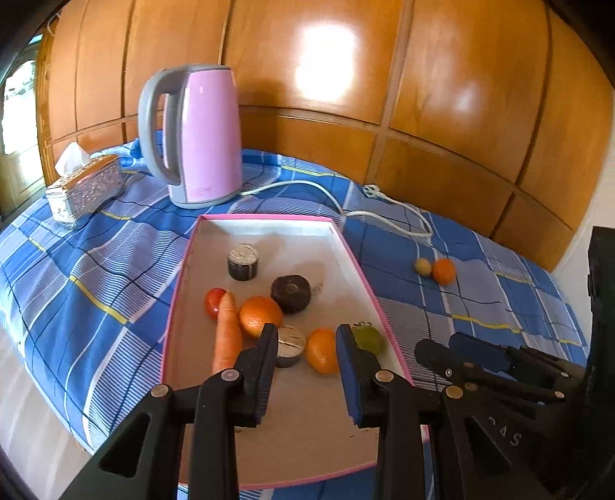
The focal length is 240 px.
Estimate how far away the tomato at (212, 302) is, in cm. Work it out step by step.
Actual size ≈ 2.6 cm
Opposite edges: (208, 314), (218, 287)
Apparent size = √((218 − 208)² + (314 − 287)²) = 29 px
Depth = focal length × actual size ÷ apparent size = 240 × 2.6 ÷ 29 = 21.5 cm
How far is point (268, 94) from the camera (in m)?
0.414
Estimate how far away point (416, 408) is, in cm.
5.9
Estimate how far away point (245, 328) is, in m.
0.184
